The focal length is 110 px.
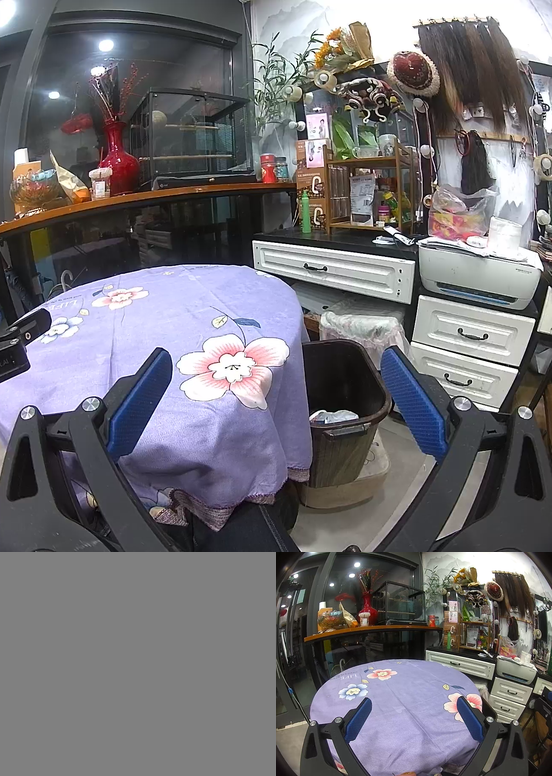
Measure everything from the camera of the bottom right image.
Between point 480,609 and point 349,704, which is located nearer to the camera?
point 349,704

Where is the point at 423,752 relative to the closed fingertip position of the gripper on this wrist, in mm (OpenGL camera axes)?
(18, -138, -34)

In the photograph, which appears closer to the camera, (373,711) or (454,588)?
(373,711)

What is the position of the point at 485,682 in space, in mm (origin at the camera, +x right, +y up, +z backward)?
(680, -138, -848)

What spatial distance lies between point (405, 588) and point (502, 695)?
1.516 meters

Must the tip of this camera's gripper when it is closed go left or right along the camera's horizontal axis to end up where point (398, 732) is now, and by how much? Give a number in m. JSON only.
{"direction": "left", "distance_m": 0.039}

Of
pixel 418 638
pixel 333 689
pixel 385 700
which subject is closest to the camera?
pixel 385 700

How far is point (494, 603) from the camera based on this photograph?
2.395ft

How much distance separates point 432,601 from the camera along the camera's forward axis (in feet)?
4.475

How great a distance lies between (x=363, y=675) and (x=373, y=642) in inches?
78.68

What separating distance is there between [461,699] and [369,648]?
265.2 centimetres

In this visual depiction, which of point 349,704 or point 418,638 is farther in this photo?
point 418,638

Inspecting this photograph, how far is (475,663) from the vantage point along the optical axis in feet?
2.748

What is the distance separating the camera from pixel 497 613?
763 millimetres

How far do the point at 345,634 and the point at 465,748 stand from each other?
90.0 centimetres

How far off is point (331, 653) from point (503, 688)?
2004 millimetres

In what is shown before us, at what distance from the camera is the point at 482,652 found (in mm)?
928

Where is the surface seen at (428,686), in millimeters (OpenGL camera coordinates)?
(57, -78, -432)

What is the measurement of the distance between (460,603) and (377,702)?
1400mm

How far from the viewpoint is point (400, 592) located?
41.19 inches

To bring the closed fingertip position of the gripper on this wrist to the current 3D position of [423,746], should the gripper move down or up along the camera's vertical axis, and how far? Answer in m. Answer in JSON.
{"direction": "down", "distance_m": 0.133}

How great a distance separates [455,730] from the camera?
213 millimetres

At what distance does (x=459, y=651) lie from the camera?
40.46 inches

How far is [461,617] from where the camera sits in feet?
3.238

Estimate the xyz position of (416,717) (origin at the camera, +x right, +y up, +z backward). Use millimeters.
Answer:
(5, -137, -268)

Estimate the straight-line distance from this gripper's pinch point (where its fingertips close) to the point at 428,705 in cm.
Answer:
20.8

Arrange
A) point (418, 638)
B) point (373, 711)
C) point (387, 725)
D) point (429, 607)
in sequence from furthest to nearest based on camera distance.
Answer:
point (418, 638) > point (429, 607) > point (373, 711) > point (387, 725)
